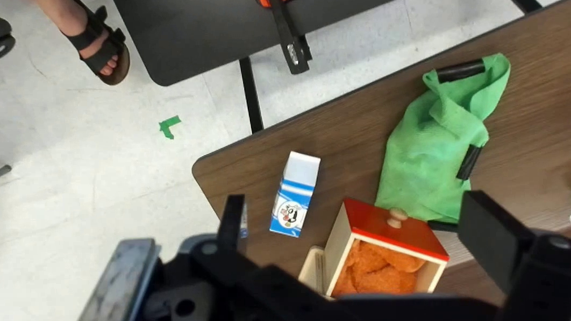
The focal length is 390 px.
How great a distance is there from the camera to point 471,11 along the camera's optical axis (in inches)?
42.25

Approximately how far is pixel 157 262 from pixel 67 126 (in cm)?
141.6

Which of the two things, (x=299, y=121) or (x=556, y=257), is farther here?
(x=299, y=121)

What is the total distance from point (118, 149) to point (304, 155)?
1.052m

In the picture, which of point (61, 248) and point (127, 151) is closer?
point (127, 151)

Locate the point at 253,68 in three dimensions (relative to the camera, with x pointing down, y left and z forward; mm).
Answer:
(-277, 96, 1187)

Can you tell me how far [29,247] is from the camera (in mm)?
1553

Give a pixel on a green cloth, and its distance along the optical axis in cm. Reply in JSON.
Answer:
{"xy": [427, 148], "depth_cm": 45.2}

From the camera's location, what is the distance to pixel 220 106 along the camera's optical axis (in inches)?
49.22

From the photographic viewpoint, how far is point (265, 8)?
41.5cm

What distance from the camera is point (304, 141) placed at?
0.502 m

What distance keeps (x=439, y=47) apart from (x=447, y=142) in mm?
784

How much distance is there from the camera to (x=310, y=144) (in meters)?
0.503

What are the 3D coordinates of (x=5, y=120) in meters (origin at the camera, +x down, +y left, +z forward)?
(-0.134, 0.945, 1.342)

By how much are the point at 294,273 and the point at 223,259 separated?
493 millimetres

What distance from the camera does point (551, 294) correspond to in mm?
87

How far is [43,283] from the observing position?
63.86 inches

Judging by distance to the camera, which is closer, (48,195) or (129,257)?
(129,257)
